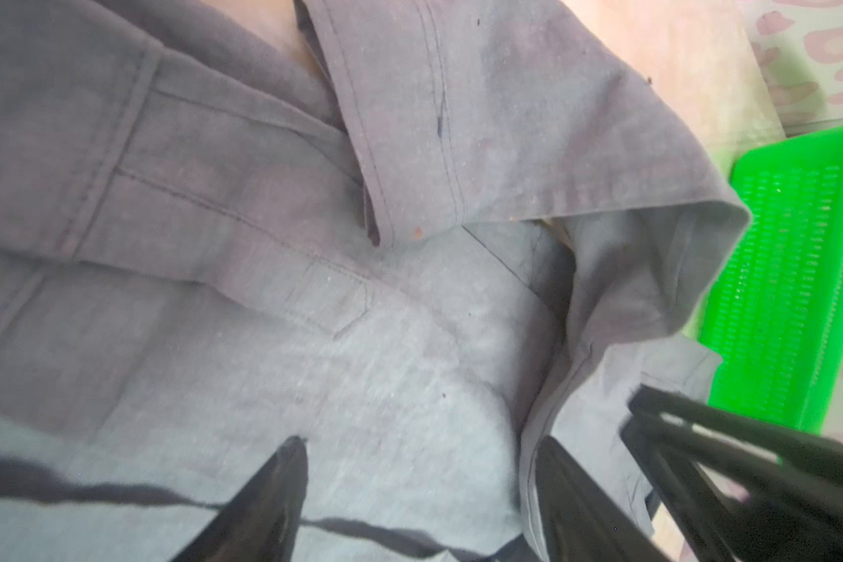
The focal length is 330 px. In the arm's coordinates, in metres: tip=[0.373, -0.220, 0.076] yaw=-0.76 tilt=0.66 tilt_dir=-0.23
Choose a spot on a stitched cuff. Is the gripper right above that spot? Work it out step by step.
Stitched cuff: pixel (399, 122)
Spot straight below the gripper: (338, 373)
Error right in the picture ≈ 0.024 m
Error up in the picture ≈ 0.098 m
Picture right, in the arm's axes = (cos(yaw), sin(yaw)) = (cos(-0.76), sin(-0.76)) = (0.725, -0.689)
Picture up, in the arm's axes = (-sin(yaw), cos(yaw)) = (0.689, 0.725)
Move = error right × picture right + error up × picture up = 0.024 × (0.725, -0.689) + 0.098 × (0.689, 0.725) = (0.085, 0.055) m
New position = tip + move = (0.373, -0.220) + (0.085, 0.055) = (0.458, -0.165) m
Distance to move = √(0.085² + 0.055²) = 0.101 m
Lined up (within 0.02 m)? 0.101 ≥ 0.02, so no
